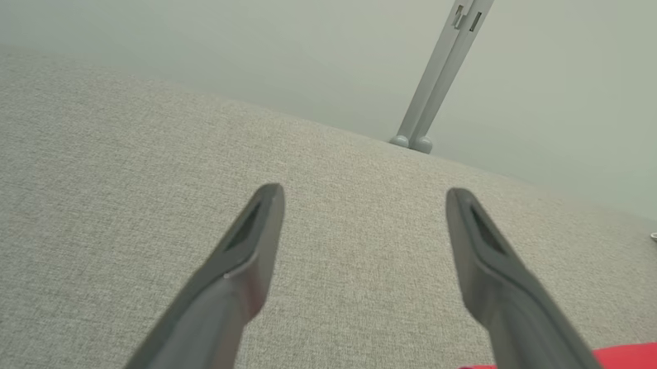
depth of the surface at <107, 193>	26 cm.
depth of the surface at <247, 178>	31 cm.
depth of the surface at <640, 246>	44 cm.
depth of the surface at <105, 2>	64 cm.
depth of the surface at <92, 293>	21 cm.
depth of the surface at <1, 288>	20 cm.
